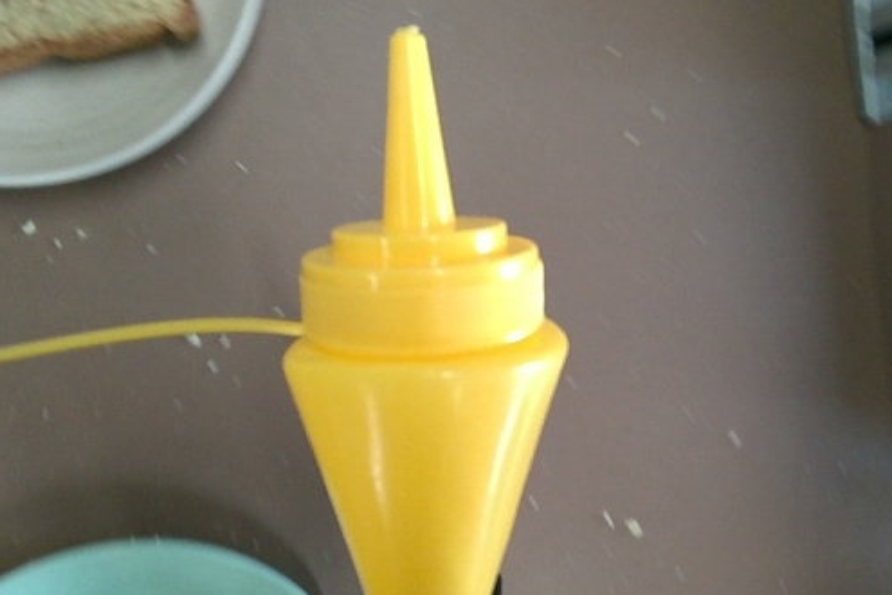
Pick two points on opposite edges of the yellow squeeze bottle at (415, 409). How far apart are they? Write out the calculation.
True span ≈ 3.9 cm
Endpoints: (287, 375), (536, 442)
Apparent span = √((536 - 287)² + (442 - 375)²) = 258 px
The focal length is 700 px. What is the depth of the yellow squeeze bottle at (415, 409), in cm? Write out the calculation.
Depth = focal length · true span / apparent span = 700 · 3.9 / 258 = 10.6 cm
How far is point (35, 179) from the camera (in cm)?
26.2
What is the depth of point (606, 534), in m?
0.39
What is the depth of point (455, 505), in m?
0.10
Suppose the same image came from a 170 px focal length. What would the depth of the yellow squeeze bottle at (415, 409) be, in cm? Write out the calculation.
Depth = focal length · true span / apparent span = 170 · 3.9 / 258 = 2.6 cm
